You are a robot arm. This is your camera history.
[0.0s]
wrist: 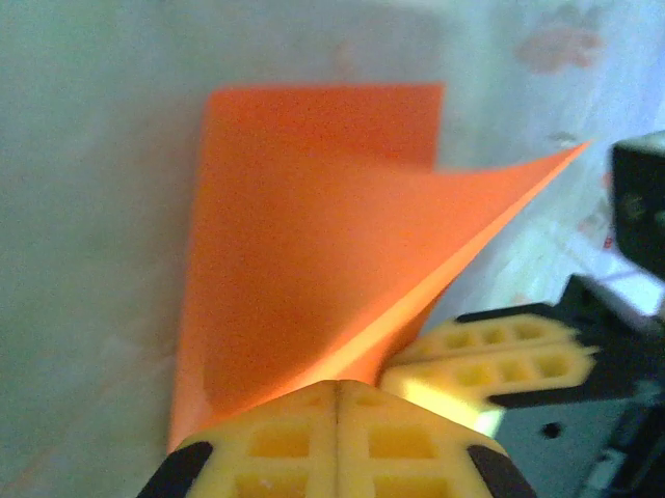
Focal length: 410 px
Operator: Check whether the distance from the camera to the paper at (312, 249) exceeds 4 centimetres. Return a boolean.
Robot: true
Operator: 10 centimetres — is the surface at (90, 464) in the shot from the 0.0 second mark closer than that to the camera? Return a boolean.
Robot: true
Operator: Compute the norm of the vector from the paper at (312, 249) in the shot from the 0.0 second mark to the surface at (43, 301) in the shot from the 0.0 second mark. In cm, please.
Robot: 5
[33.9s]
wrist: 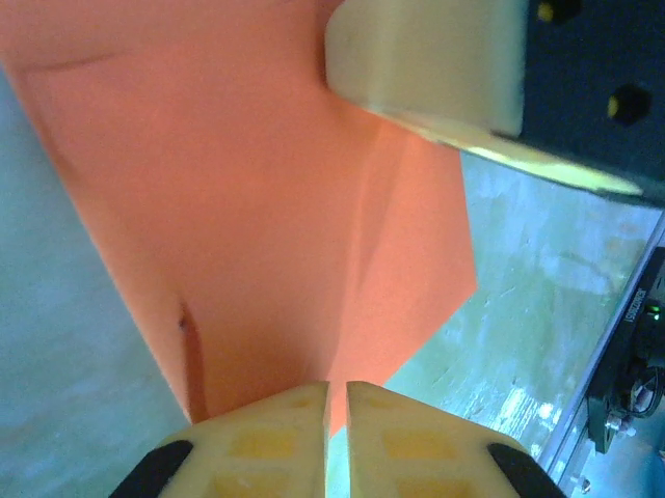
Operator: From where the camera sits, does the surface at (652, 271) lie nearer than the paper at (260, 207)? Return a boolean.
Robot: false
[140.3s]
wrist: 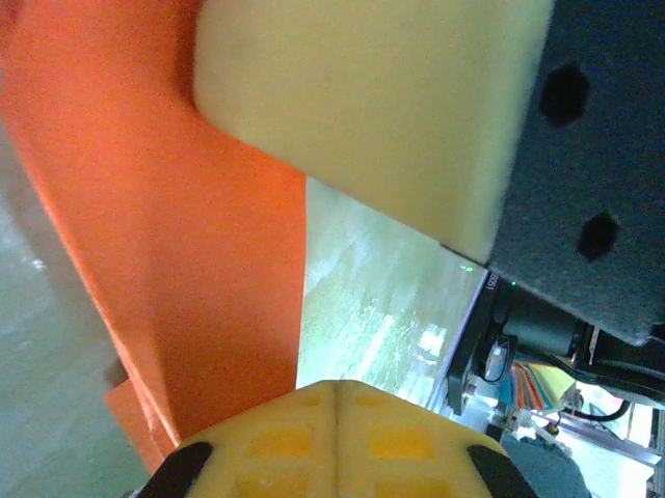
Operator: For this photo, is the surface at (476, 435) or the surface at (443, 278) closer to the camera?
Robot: surface at (476, 435)
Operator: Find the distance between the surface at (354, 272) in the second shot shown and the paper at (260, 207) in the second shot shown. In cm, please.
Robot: 3
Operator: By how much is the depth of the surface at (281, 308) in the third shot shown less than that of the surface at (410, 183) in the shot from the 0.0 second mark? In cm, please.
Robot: 4
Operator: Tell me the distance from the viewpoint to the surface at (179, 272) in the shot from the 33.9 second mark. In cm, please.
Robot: 7
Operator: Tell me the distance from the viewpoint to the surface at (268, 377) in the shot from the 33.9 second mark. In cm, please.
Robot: 9
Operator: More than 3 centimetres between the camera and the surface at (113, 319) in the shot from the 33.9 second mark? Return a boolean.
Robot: true
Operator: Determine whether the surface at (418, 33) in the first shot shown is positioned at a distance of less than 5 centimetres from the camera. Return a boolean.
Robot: false
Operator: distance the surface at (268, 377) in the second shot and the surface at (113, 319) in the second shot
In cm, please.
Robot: 3
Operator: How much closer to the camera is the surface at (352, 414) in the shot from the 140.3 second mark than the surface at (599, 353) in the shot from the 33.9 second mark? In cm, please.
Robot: 21
